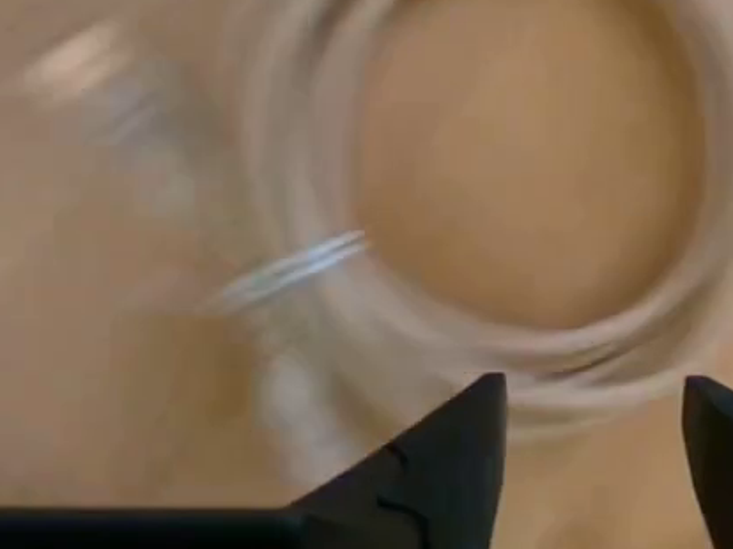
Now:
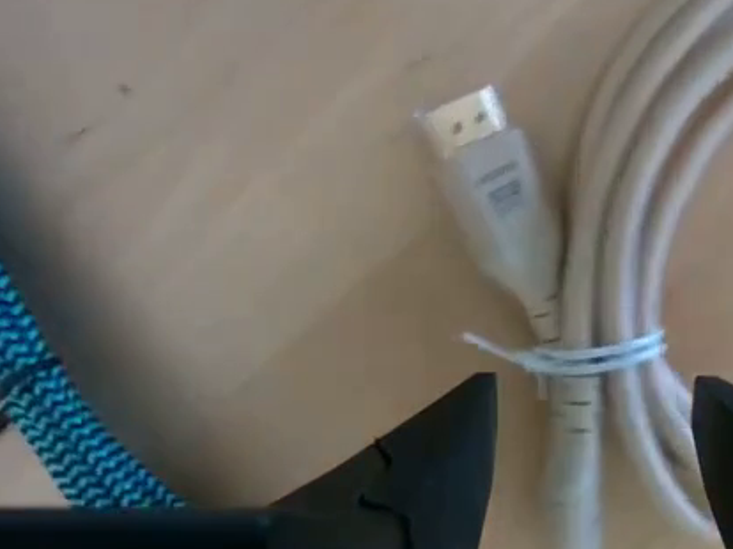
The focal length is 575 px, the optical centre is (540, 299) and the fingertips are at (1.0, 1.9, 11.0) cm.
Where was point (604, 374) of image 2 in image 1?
[310, 280]
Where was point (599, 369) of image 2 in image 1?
[300, 279]
